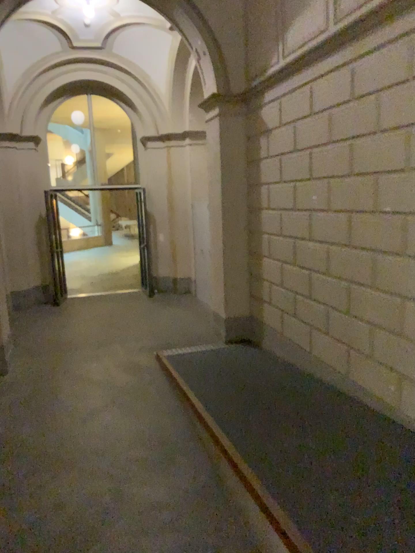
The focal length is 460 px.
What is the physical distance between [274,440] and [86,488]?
51.5 inches

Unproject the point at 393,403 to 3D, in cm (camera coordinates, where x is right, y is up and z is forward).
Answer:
(133, -93, 333)

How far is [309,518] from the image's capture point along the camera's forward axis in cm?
225

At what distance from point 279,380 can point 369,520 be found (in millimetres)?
2202

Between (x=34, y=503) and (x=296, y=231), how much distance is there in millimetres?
3229

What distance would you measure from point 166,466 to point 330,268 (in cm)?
210

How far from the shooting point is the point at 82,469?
3348 millimetres

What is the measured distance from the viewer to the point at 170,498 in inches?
117

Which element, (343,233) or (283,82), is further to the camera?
(283,82)

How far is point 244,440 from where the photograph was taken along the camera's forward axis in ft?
10.3

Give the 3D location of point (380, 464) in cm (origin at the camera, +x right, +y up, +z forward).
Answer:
(101, -111, 272)

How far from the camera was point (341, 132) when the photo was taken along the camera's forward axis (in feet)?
12.1

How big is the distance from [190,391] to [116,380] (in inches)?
47.1

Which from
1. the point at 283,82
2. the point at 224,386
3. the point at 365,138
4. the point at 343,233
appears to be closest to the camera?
the point at 365,138

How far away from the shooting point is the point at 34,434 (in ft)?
12.6

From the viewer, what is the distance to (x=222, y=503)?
2.91m

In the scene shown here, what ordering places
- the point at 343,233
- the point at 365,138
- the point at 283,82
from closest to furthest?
the point at 365,138 < the point at 343,233 < the point at 283,82

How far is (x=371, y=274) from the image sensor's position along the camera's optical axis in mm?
3447

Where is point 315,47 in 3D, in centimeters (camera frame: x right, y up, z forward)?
(91, 192, 392)

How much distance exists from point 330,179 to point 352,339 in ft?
4.40

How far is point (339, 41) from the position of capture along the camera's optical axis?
11.8ft

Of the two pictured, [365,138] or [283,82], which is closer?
[365,138]
